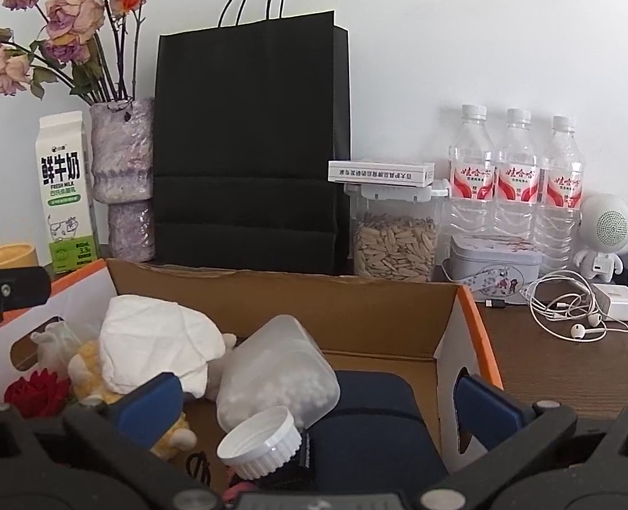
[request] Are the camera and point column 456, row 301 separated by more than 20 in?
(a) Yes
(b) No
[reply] b
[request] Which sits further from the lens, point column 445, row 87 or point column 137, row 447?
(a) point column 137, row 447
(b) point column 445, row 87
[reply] b
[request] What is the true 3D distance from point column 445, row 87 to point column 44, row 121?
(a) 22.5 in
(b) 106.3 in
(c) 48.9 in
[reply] a
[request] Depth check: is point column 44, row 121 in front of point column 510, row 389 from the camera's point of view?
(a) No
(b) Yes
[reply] a
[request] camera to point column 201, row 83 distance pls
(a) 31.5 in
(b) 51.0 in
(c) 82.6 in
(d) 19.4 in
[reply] d
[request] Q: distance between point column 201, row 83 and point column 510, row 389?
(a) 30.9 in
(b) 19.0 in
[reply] b
